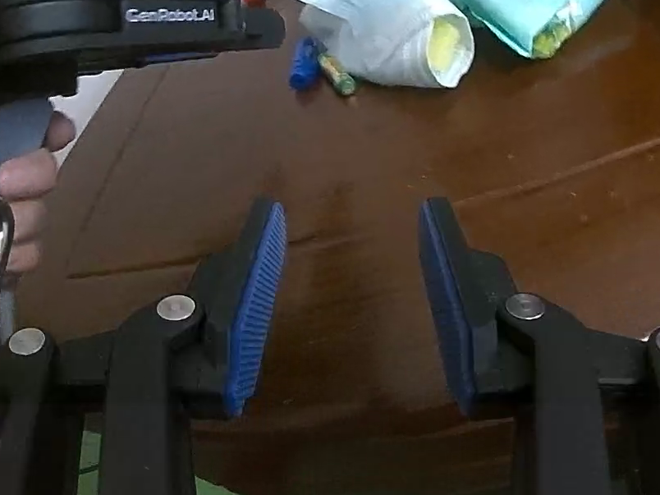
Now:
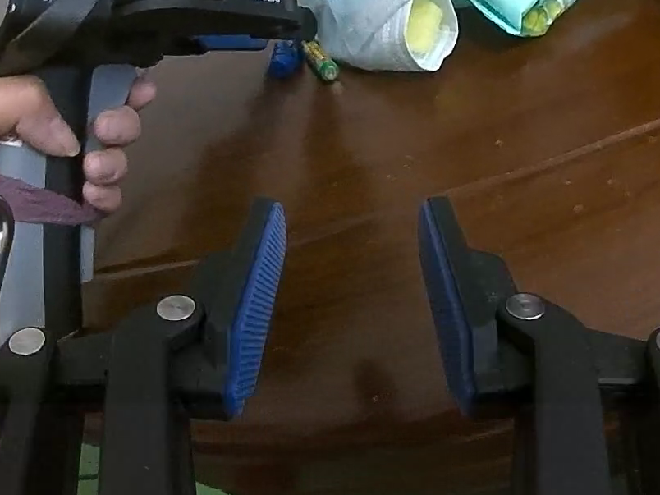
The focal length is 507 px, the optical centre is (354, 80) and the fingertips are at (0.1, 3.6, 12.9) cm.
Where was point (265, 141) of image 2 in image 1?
[281, 149]
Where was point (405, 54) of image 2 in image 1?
[425, 71]
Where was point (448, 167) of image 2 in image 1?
[457, 176]
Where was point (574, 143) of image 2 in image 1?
[578, 158]
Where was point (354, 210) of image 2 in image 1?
[364, 217]
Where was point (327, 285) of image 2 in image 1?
[331, 287]
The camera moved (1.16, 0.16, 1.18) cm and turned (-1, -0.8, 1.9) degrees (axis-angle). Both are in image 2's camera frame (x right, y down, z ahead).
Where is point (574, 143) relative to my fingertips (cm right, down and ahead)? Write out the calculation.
In image 1: (578, 158)
Lens distortion: too large to triangulate
Estimated depth ≈ 17.1 cm
Right of the camera ≈ 8.0 cm
Down from the camera ≈ 2.3 cm
From the fingertips = (right, down, depth) - fingertips = (8.0, 2.3, 17.1) - (0.1, 3.6, 12.9) = (7.9, -1.3, 4.2) cm
Between the fingers? no
